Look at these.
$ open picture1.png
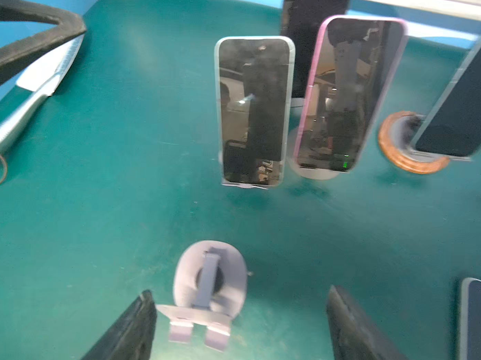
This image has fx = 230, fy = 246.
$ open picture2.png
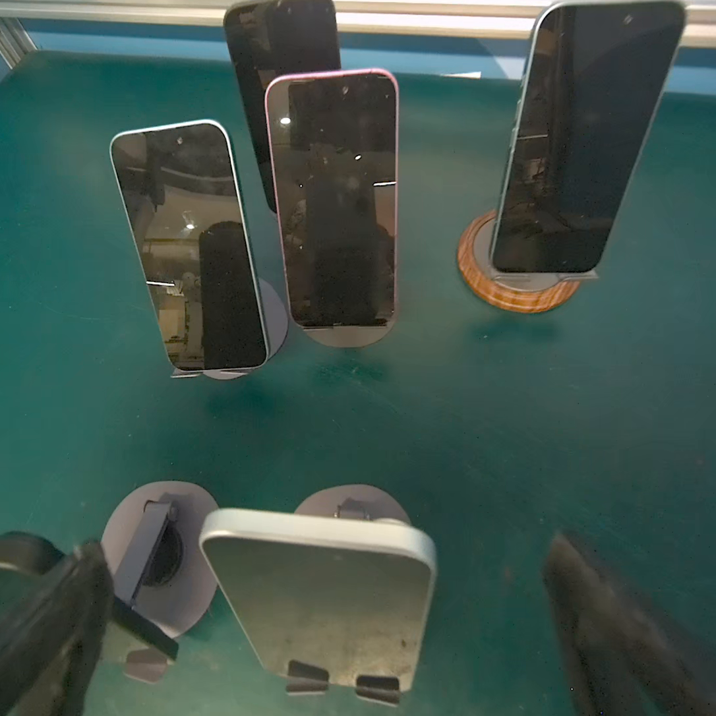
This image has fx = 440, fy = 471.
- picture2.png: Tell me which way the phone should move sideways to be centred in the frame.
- Left
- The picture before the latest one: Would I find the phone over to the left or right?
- Right
